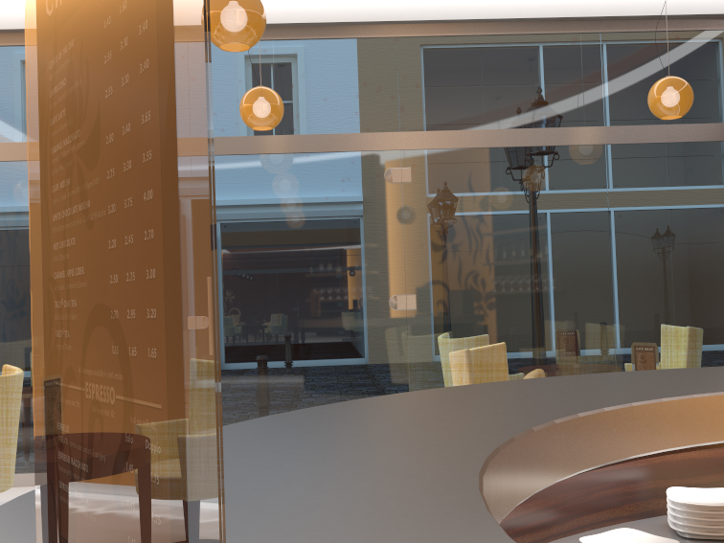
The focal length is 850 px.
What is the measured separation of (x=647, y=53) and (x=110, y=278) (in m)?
7.10

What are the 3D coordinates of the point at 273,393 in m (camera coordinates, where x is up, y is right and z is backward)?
(-0.94, -0.69, -6.58)

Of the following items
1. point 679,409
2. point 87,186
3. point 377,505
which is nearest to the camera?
point 87,186

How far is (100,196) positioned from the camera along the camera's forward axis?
15.0 inches

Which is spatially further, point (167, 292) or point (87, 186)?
point (87, 186)

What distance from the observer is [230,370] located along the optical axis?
6566 millimetres

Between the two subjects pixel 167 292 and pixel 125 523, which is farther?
pixel 125 523

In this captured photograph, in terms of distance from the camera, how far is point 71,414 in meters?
0.42

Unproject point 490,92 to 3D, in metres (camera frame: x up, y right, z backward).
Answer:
(1.42, 1.02, -6.75)

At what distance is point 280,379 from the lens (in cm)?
658

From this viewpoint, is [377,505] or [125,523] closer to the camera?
[125,523]

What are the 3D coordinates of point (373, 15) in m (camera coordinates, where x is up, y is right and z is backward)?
(2.00, 0.09, -6.64)

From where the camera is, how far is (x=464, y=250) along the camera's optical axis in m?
6.69

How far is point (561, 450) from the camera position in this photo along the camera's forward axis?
1382mm

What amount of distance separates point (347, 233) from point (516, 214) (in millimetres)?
1348

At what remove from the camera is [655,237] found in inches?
266

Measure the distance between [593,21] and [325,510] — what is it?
6.65 metres

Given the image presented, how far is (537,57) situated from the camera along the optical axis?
6780 mm

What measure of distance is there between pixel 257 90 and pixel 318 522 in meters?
5.08

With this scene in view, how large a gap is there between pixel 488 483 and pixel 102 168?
0.78 meters

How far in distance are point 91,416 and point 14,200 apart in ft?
21.9

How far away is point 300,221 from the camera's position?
6639mm

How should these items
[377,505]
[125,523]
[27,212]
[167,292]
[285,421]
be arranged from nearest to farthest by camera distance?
[167,292] → [125,523] → [377,505] → [285,421] → [27,212]
